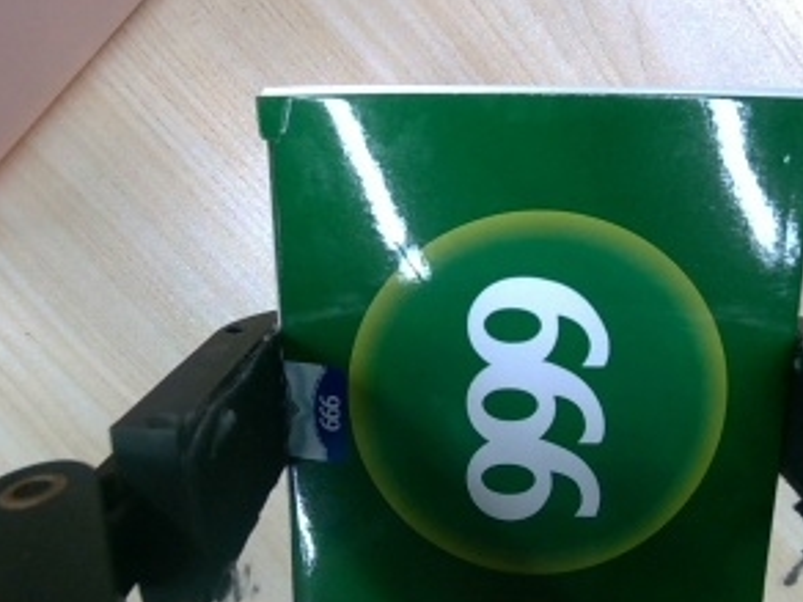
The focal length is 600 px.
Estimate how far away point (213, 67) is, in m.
0.153
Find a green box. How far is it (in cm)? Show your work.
Location: (540, 240)
Endpoints: (290, 360), (787, 360)
Apparent size = 787 - 290 = 497 px
Actual size ≈ 6.9 cm
Depth = focal length · actual size / apparent size = 600 · 6.9 / 497 = 8.3 cm
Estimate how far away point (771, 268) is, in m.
0.078
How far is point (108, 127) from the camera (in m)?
0.158
